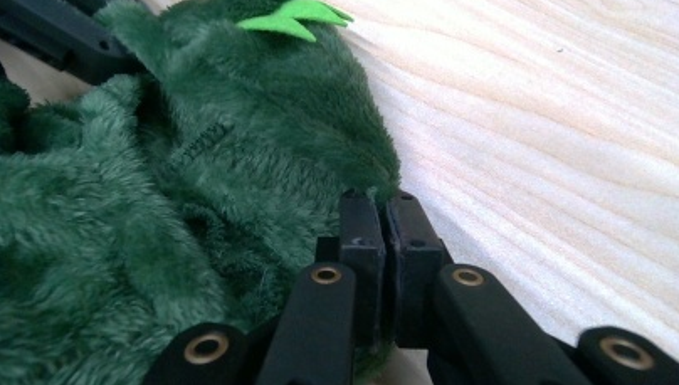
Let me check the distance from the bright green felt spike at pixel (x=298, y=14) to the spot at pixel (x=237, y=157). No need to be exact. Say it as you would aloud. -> Four centimetres.
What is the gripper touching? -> The gripper is pinching the edge of a fuzzy dark green fabric item.
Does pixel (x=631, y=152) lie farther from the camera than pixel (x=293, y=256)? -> Yes.
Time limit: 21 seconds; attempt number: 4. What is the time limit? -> 21 seconds
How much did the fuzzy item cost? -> I can't tell its price from the photo.
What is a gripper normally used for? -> Grasping and moving objects.
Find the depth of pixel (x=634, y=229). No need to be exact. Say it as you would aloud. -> Eleven centimetres.
